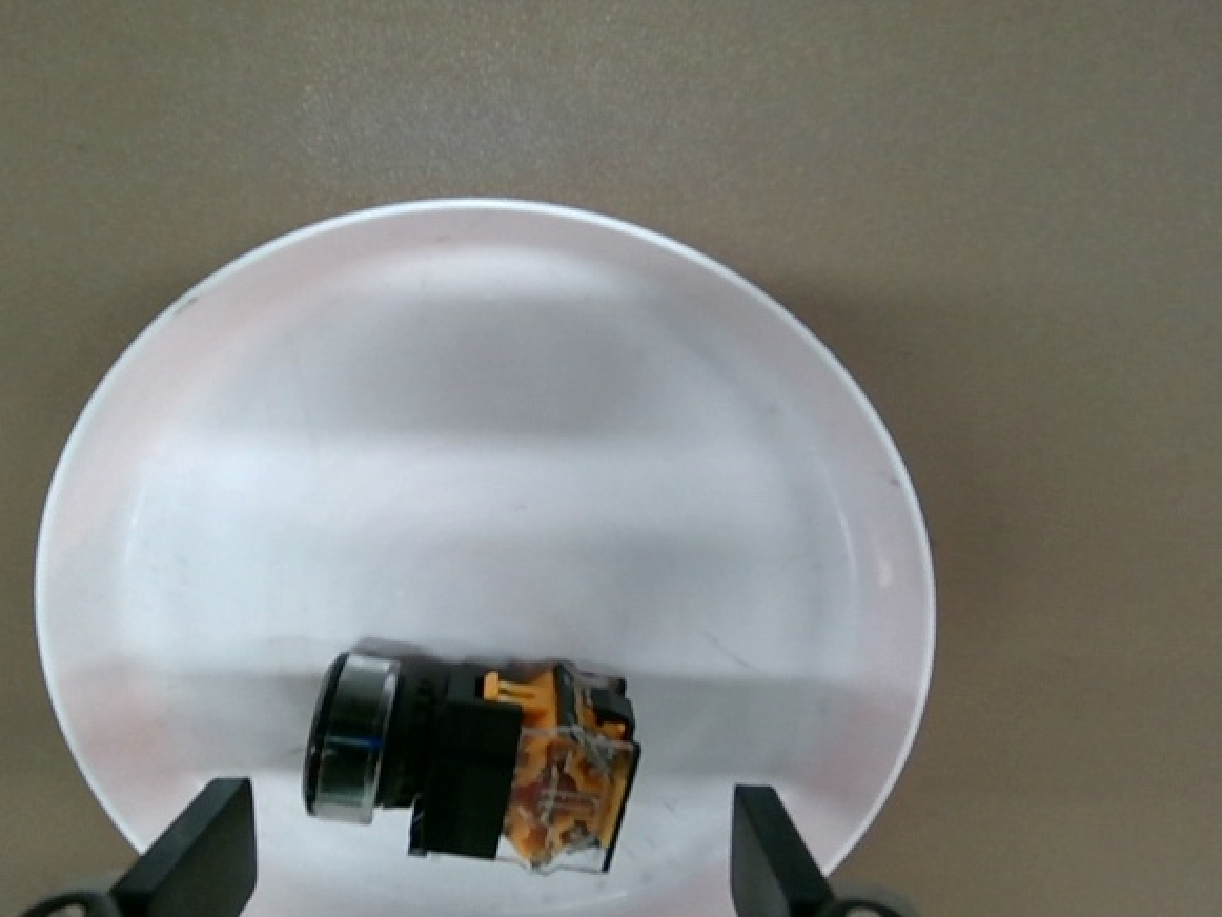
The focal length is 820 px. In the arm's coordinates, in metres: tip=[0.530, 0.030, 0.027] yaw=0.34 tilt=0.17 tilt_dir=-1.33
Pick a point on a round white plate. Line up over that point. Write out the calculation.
Round white plate: at (489, 421)
Spot straight below the gripper: (501, 798)
Offset right in the picture ≈ -0.002 m
Offset up in the picture ≈ 0.073 m
Picture right, in the arm's axes = (cos(yaw), sin(yaw)) = (cos(0.34), sin(0.34)) = (0.943, 0.333)
Picture up, in the arm's axes = (-sin(yaw), cos(yaw)) = (-0.333, 0.943)
Move = offset right × picture right + offset up × picture up = -0.002 × (0.943, 0.333) + 0.073 × (-0.333, 0.943) = (-0.026, 0.068) m
New position = tip + move = (0.530, 0.030) + (-0.026, 0.068) = (0.504, 0.098) m
Distance to move = √((-0.026)² + 0.068²) = 0.073 m
Lined up before the move (within 0.02 m)? 0.073 ≥ 0.02, so no
